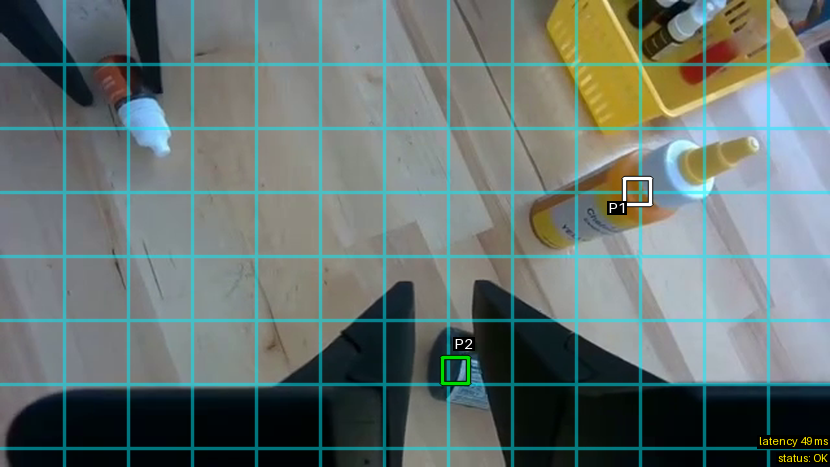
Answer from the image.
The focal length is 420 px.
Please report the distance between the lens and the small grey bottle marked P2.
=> 0.189m
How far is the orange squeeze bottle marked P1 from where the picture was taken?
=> 0.184m
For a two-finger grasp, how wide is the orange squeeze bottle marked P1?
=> 0.032m
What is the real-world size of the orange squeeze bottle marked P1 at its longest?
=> 0.117m
